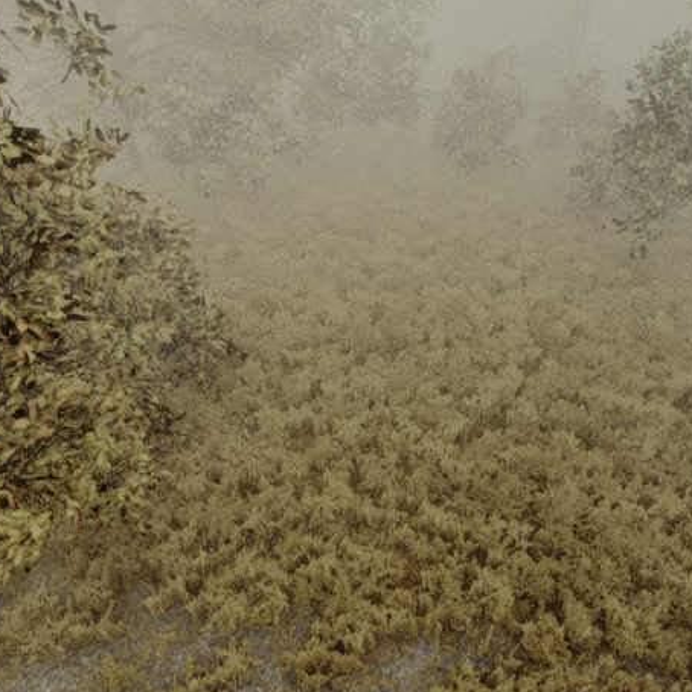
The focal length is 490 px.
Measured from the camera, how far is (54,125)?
5470 millimetres

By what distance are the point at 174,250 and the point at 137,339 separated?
4083mm

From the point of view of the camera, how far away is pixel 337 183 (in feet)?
57.8

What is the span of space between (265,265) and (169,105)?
6.56 meters

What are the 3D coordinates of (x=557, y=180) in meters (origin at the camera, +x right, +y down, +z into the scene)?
(8.35, -6.45, 19.05)

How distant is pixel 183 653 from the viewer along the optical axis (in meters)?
5.44

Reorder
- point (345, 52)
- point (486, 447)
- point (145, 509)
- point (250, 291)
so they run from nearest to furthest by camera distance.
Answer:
point (145, 509) < point (486, 447) < point (250, 291) < point (345, 52)

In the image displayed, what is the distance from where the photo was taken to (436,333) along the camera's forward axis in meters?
10.4

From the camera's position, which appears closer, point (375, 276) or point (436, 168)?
point (375, 276)

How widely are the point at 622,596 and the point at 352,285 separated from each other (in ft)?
28.6

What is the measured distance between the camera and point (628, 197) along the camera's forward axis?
58.0ft

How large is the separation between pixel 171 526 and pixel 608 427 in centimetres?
727

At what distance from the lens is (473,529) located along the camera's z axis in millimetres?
6547

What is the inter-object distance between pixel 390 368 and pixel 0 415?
6284 millimetres

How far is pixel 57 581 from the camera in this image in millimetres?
6181

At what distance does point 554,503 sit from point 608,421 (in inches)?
96.1

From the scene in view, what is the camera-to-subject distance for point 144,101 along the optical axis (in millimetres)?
15164

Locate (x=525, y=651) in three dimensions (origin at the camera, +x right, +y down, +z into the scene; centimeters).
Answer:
(215, 367, 539)

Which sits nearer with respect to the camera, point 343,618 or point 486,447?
point 343,618

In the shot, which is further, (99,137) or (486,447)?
(486,447)

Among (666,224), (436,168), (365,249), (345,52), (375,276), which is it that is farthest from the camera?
(436,168)

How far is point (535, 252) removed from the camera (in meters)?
13.9

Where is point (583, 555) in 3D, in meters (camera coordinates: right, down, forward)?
(3.23, 2.86, 6.14)
